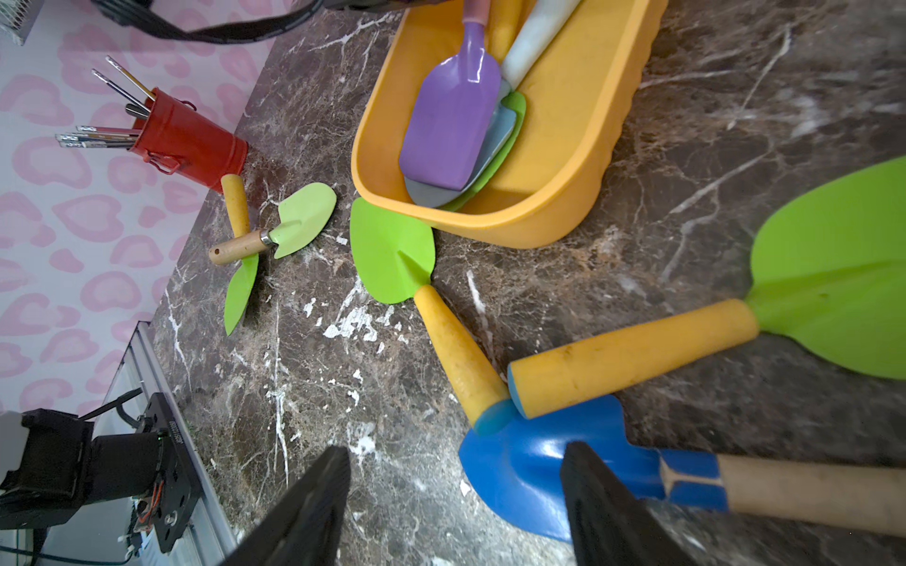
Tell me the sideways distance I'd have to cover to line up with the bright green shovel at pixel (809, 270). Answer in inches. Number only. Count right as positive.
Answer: 5.8
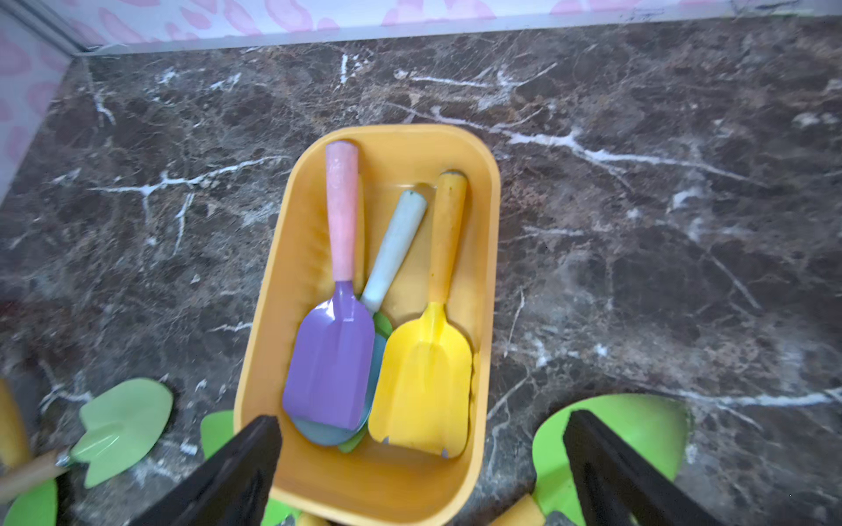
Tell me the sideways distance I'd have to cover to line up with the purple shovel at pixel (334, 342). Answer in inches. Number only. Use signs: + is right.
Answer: -2.6
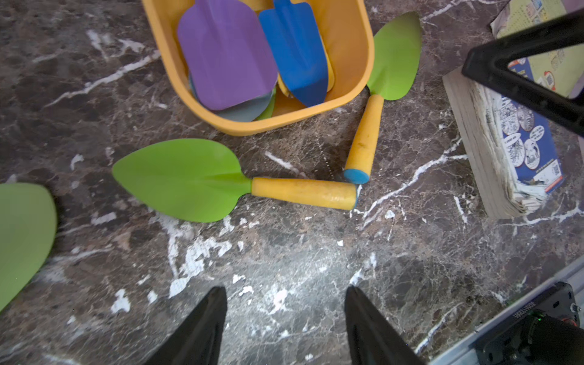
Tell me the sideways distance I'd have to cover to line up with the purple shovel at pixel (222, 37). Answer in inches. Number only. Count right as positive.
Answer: -2.1
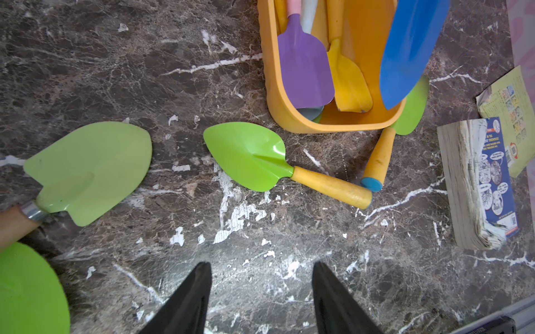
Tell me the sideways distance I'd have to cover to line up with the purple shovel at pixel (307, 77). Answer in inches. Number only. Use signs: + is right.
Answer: 2.2
